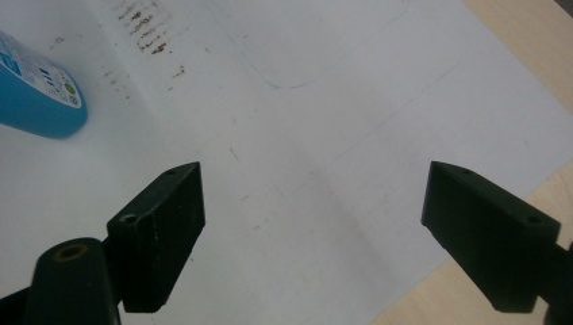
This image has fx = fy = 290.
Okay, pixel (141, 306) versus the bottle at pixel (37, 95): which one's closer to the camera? Pixel (141, 306) is closer.
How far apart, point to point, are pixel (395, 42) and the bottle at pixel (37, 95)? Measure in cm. It's about 30.6 centimeters.
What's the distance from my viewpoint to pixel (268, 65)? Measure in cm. Looks like 27.9 centimeters.
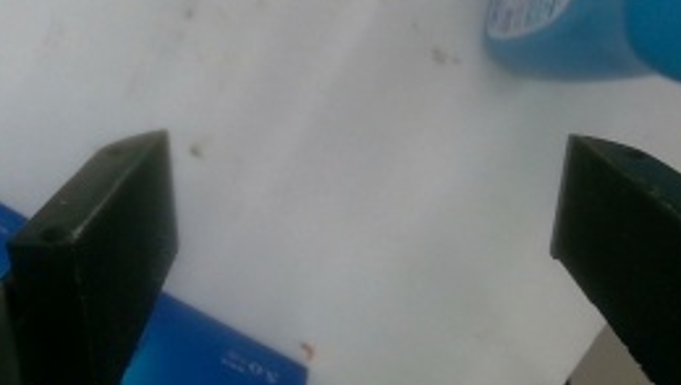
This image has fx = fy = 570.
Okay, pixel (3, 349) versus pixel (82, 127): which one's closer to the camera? Pixel (3, 349) is closer.
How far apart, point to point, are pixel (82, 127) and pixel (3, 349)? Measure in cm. It's about 28.1 centimeters.
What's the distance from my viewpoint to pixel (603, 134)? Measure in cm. Looks like 31.7 centimeters.
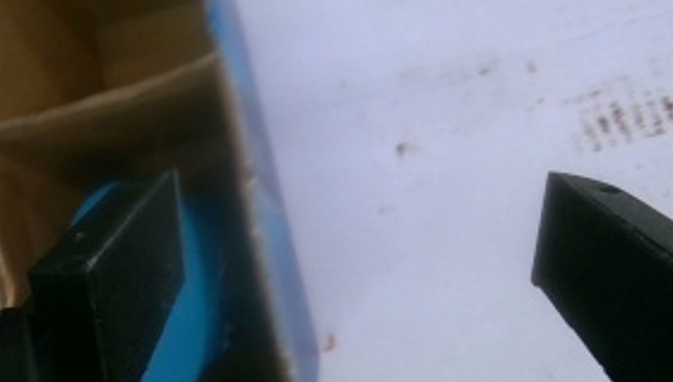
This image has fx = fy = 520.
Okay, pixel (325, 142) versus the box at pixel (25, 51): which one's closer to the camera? The box at pixel (25, 51) is closer.
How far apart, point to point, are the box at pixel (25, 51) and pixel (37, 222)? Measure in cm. It's about 8.6 centimeters.
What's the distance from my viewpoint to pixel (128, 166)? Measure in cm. Looks like 31.1 centimeters.
